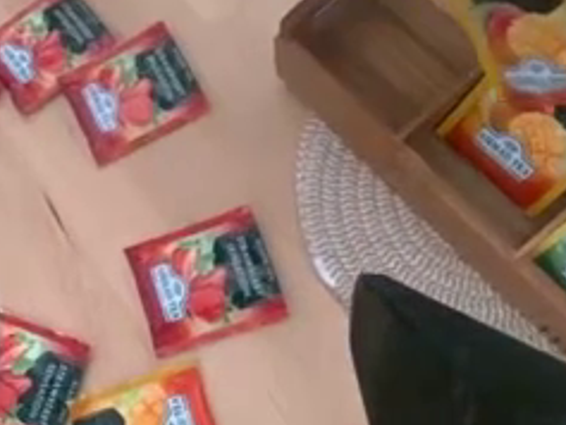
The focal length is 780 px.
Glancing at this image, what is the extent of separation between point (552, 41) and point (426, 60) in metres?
0.129

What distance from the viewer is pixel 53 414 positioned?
416 millimetres

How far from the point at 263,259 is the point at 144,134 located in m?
0.103

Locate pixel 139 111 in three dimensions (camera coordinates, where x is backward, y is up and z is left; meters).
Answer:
(-0.462, 0.061, 0.087)

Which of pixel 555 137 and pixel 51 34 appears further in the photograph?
pixel 51 34

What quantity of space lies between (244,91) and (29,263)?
0.164m

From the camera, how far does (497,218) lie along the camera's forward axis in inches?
16.88

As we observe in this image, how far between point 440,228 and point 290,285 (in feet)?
0.273

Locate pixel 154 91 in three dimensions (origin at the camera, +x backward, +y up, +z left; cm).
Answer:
(-46.5, 7.3, 7.8)

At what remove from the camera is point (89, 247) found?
0.443 m

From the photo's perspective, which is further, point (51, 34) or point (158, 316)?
point (51, 34)

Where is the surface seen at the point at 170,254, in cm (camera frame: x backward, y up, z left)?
(-43.9, -2.4, 6.4)

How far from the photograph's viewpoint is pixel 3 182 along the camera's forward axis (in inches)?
17.86

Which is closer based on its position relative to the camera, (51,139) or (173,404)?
(173,404)

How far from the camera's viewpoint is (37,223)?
447 mm

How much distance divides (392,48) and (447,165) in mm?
73

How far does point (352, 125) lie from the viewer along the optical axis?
42.3 cm

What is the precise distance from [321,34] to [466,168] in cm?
10.4

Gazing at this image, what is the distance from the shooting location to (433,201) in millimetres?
408

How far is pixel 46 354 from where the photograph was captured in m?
0.425

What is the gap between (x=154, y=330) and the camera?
1.410 feet
